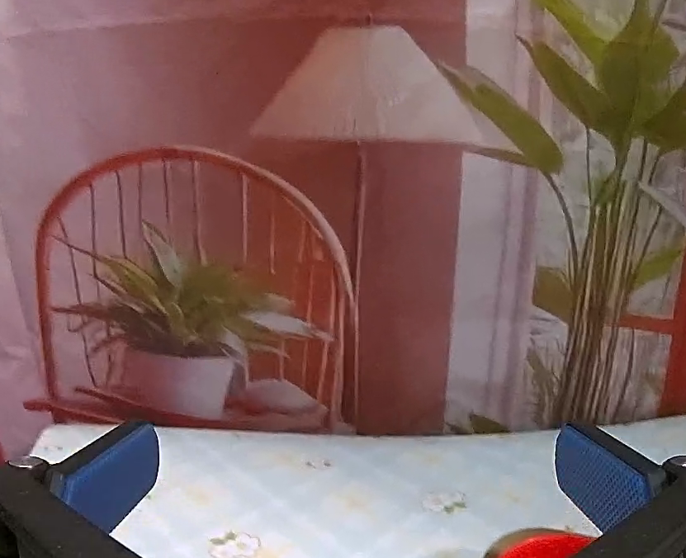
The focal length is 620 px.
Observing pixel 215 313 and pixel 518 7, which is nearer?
pixel 518 7

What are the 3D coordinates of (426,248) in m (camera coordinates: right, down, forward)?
(0.094, -0.035, 0.695)

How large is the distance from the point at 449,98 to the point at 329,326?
0.301 meters

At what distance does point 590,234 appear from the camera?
659 mm

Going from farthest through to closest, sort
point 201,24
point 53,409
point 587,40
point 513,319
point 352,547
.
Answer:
point 53,409, point 513,319, point 201,24, point 587,40, point 352,547

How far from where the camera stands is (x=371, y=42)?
63.0cm

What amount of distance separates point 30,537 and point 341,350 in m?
0.681

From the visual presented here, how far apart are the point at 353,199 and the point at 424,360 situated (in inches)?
8.38

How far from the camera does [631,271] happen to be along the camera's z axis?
66.3 cm

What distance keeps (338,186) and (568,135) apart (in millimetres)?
261

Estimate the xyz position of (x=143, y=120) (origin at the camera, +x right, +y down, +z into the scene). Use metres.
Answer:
(-0.238, -0.189, 0.693)

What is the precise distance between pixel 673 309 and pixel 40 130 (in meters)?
0.821

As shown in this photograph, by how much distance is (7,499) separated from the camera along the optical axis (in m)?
0.081

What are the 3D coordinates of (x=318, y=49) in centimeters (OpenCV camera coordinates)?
(-2.8, -24.9, 64.0)

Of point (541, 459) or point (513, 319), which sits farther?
point (513, 319)

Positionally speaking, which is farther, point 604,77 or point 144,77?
point 144,77

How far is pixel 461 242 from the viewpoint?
68.7 cm

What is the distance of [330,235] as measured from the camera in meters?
0.706

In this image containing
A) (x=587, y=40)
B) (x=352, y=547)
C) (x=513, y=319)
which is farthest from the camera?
(x=513, y=319)

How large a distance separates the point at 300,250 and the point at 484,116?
25.8 centimetres

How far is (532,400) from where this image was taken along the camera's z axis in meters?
0.735

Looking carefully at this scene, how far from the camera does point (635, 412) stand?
715 mm

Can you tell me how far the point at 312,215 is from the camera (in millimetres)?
701
